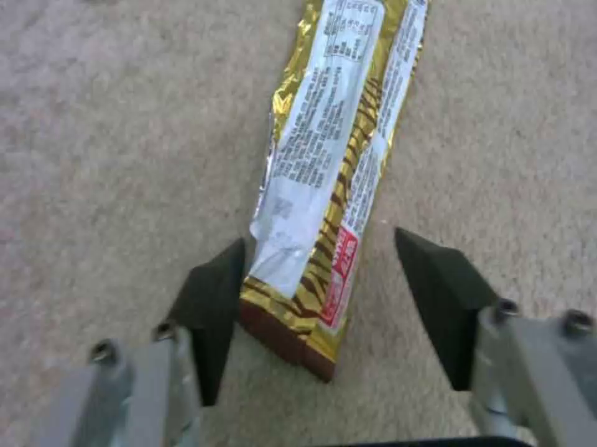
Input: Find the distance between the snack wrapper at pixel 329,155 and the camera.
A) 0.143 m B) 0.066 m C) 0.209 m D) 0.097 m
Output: A) 0.143 m
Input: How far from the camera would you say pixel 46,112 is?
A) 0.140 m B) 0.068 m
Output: A) 0.140 m
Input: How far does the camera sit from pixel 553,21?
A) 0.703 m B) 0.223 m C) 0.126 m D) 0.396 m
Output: B) 0.223 m
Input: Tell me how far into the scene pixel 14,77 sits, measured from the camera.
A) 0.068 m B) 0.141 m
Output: B) 0.141 m
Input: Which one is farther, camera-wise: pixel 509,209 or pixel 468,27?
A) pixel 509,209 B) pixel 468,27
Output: B) pixel 468,27
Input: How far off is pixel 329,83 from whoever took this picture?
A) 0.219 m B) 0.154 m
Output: B) 0.154 m
